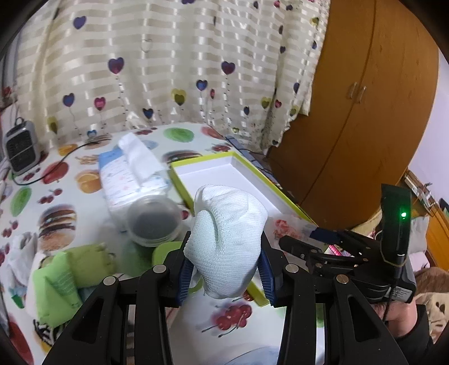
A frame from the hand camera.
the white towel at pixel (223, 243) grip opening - 4 cm.
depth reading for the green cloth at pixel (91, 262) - 13 cm.
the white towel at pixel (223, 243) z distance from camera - 9 cm.
